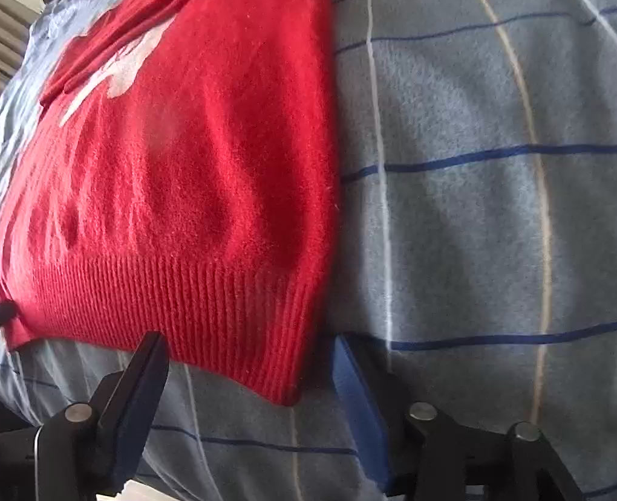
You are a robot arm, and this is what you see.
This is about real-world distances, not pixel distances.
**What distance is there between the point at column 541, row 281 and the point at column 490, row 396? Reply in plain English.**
The segment joining the point at column 541, row 281 and the point at column 490, row 396 has a length of 33 mm.

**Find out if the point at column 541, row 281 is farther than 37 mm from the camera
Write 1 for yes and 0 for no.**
1

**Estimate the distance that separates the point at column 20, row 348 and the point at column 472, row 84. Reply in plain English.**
The real-world distance between the point at column 20, row 348 and the point at column 472, row 84 is approximately 331 mm.

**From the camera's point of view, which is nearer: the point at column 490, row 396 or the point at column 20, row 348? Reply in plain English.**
The point at column 490, row 396 and the point at column 20, row 348 differ in depth, and the closer of them is the point at column 490, row 396.

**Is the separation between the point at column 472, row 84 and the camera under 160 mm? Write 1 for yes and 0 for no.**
1

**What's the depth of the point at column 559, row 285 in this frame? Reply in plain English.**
From where the picture was taken, the point at column 559, row 285 is about 80 mm away.

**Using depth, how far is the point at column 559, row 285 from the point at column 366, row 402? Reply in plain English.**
The point at column 366, row 402 lies at a distance from the point at column 559, row 285 of about 58 mm.

